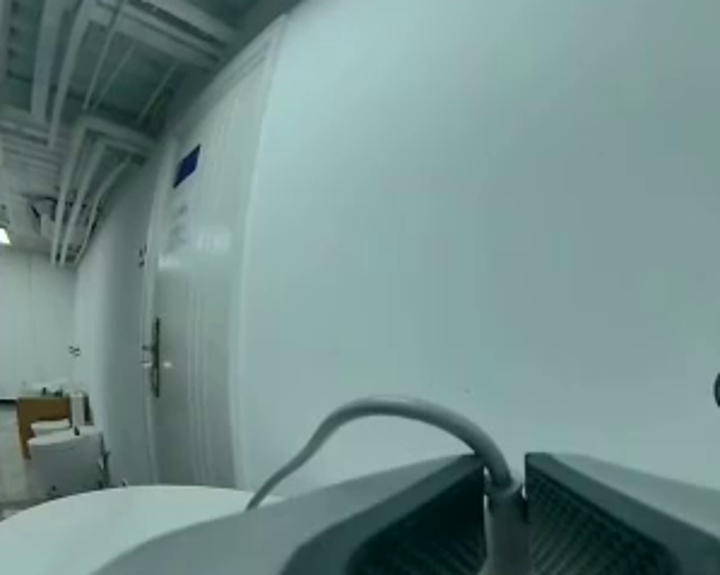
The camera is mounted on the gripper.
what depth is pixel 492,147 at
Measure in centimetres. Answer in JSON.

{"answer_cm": 49.0}

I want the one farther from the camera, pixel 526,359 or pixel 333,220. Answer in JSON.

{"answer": "pixel 333,220"}

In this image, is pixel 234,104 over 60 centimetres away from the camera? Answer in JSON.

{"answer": true}

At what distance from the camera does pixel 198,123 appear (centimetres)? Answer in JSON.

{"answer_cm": 152.4}

